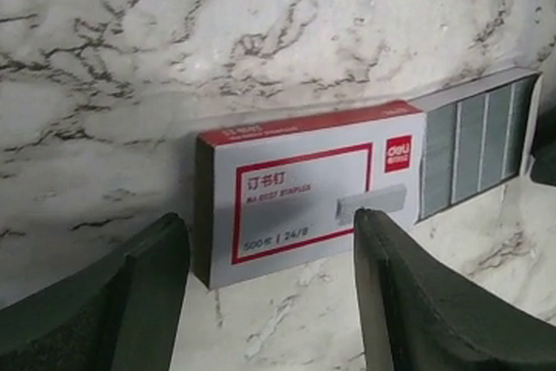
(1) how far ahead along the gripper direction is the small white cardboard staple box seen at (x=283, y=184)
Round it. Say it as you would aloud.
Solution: One centimetre.
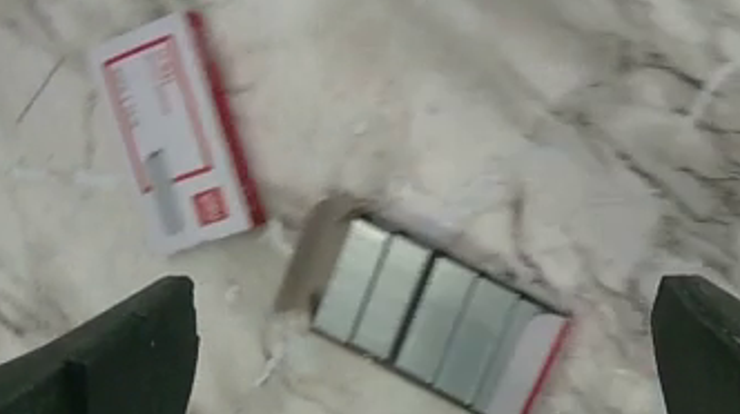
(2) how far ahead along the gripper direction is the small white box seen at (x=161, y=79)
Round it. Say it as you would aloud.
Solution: Eleven centimetres.
